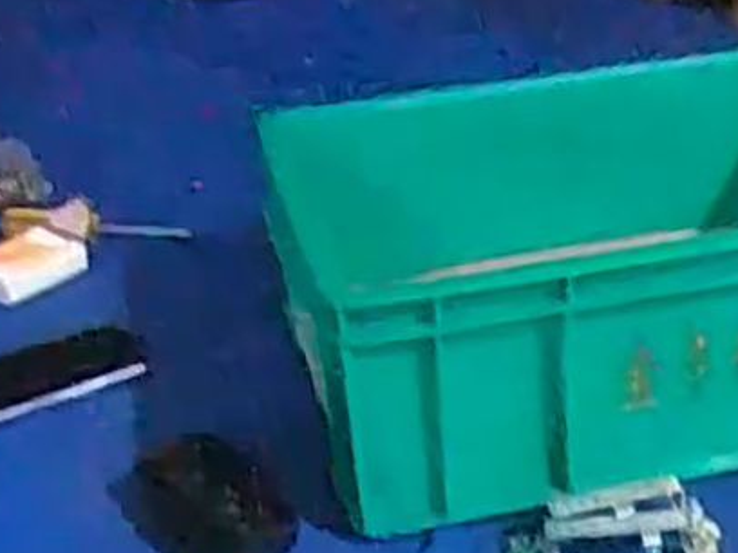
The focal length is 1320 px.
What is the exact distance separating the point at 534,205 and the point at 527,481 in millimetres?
335

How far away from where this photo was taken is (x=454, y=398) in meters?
0.68

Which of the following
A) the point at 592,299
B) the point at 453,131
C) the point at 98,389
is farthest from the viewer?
the point at 453,131

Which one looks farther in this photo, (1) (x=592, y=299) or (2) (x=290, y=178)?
(2) (x=290, y=178)

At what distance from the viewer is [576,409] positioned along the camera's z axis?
70.3 cm

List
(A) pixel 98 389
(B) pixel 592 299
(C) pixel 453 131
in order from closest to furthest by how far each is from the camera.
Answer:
(B) pixel 592 299
(A) pixel 98 389
(C) pixel 453 131

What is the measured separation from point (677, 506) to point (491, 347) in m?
0.12

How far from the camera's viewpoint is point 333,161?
3.200 feet

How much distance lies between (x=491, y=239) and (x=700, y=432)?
1.112 feet

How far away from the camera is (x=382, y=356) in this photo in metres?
0.66

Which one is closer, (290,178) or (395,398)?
(395,398)

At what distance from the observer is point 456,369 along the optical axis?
26.25 inches

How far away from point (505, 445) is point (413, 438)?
52mm

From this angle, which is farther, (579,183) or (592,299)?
(579,183)

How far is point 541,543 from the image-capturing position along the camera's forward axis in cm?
67.1

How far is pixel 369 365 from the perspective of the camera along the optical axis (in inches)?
26.15

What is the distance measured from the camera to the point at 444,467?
27.66 inches

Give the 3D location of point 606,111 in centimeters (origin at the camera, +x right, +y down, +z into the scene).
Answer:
(17.1, -11.9, 93.9)

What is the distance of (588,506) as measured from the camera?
2.214ft

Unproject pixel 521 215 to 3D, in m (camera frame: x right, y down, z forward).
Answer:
(0.119, -0.047, 1.019)

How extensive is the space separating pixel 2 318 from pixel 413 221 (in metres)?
0.31

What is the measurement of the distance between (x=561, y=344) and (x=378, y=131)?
314mm

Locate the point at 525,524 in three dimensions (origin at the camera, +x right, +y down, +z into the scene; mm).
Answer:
(82, 130, 684)
